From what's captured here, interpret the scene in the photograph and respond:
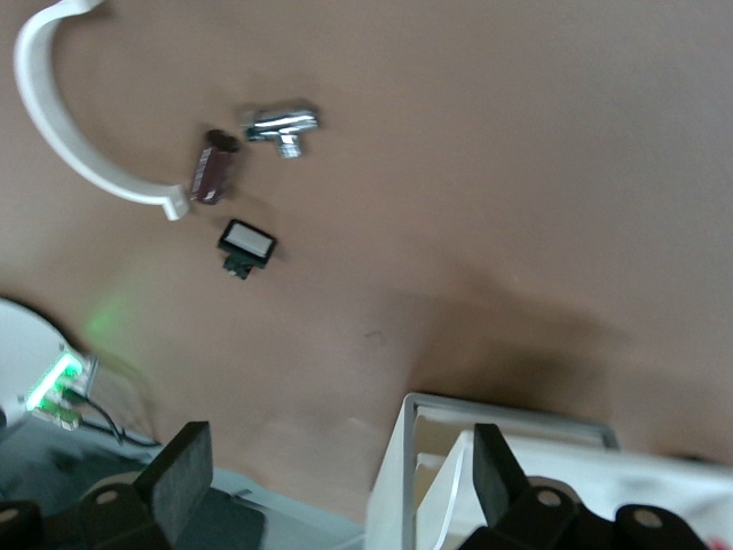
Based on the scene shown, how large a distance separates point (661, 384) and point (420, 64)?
18.21 inches

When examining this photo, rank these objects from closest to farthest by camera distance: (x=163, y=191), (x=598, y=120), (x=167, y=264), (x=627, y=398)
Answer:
(x=598, y=120)
(x=163, y=191)
(x=167, y=264)
(x=627, y=398)

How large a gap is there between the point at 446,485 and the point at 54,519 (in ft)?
1.05

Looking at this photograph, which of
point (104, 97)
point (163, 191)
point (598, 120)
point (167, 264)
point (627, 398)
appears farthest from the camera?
point (627, 398)

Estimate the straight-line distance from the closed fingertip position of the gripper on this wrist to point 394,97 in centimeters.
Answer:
27.0

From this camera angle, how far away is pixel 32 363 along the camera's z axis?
22.16 inches

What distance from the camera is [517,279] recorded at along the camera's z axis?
44.3 centimetres

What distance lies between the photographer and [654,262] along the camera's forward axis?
0.41m

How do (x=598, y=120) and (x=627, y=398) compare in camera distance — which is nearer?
(x=598, y=120)

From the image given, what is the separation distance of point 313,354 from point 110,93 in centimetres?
35.0

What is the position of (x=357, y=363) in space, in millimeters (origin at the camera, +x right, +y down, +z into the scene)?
(-16, 106, 564)

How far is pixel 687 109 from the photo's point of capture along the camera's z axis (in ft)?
1.05

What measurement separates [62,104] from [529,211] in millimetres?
416

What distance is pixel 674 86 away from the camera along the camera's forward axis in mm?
312

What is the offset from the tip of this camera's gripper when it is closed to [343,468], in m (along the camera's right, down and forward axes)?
(-0.036, 0.260, 0.593)

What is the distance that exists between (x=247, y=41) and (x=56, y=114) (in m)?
0.19

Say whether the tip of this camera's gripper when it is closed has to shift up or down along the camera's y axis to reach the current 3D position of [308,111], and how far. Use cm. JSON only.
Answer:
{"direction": "up", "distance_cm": 19.3}

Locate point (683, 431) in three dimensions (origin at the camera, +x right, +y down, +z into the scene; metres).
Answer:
(0.410, 0.198, 0.576)

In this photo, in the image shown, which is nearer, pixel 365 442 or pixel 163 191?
pixel 163 191

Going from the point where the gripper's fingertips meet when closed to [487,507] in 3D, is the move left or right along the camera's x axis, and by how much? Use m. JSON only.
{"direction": "right", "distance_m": 0.045}

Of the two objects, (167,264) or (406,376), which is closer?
(167,264)

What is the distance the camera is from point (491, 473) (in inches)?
4.99

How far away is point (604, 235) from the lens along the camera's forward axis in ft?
1.31

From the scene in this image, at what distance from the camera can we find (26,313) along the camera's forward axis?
560 mm

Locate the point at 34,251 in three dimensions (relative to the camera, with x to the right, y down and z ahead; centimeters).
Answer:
(-38.3, -3.2, 50.3)

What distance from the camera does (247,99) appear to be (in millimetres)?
355

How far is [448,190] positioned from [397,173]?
47 mm
